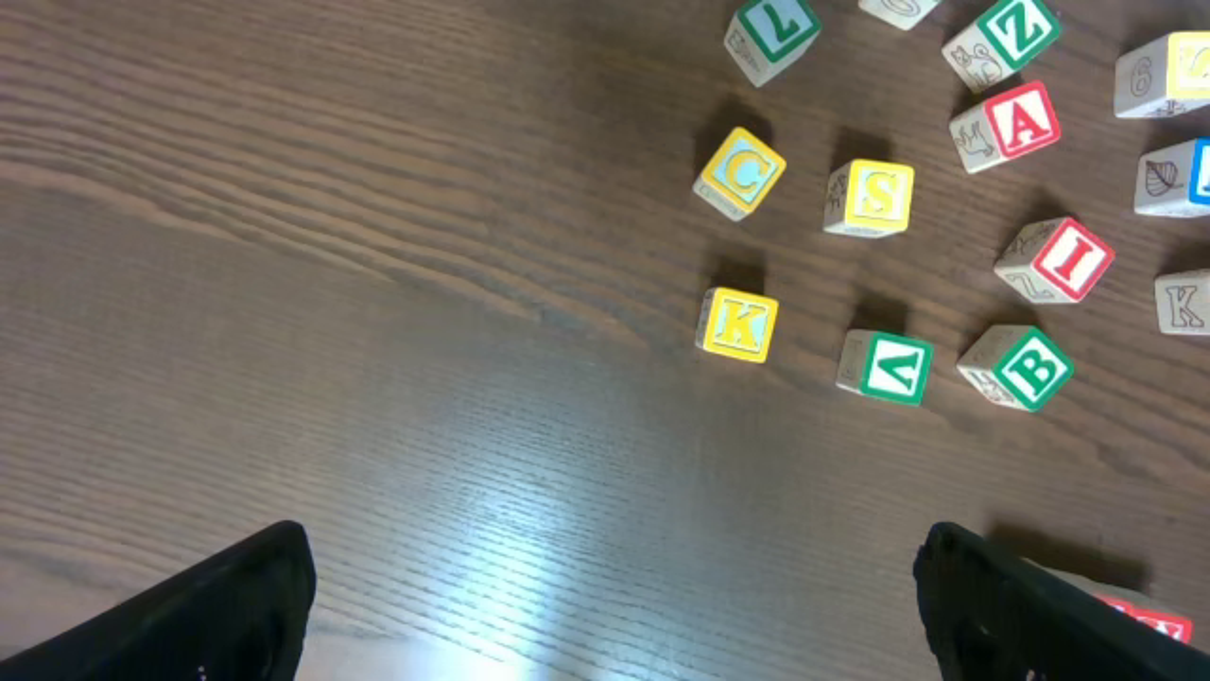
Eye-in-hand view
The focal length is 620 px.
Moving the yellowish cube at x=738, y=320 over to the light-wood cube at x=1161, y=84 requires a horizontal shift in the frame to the right.
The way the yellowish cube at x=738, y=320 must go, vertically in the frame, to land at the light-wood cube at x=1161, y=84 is up.
